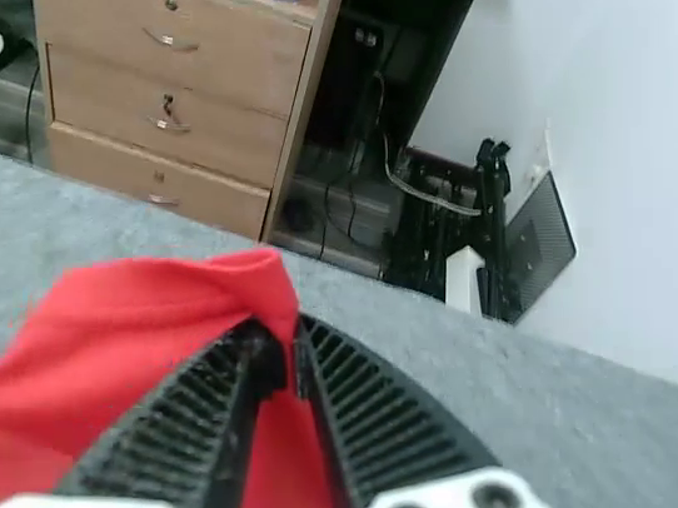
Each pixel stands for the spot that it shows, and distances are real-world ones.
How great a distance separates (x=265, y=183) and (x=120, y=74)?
349 mm

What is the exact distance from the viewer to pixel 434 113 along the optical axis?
1417 mm

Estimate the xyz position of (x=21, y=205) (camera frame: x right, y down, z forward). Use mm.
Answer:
(-223, -34, 395)

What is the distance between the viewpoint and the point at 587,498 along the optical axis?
34.6cm

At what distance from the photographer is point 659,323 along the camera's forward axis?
76.3 cm

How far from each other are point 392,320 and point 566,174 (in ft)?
2.699

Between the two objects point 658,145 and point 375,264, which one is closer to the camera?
point 658,145

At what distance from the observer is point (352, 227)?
1.445 metres

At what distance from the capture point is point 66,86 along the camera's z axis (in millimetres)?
1109

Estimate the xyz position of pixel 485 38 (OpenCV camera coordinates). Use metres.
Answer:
(0.328, -0.482, 1.270)

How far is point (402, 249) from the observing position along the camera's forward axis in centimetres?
131.7

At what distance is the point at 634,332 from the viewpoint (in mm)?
806

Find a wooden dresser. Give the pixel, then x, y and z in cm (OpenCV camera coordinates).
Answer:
[172, 74], at (-31.5, -33.9, 105.9)

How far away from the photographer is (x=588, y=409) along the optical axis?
15.33 inches

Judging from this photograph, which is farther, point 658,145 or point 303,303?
point 658,145

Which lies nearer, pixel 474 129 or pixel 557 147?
pixel 557 147

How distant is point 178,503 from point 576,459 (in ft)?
1.119

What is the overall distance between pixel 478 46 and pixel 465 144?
0.257 m
